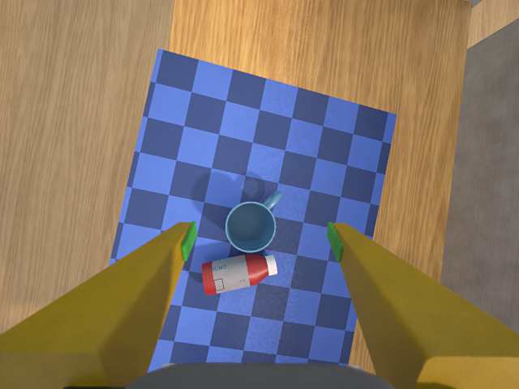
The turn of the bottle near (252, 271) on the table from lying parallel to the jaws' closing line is 10 degrees.
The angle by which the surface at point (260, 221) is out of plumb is 90 degrees.
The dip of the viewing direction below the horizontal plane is 82 degrees.
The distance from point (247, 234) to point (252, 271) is 6.5 centimeters.
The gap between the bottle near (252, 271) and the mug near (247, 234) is 1.3 centimeters.
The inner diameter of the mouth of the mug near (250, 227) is 6.7 centimeters.
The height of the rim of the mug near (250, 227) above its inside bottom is 6.2 centimeters.
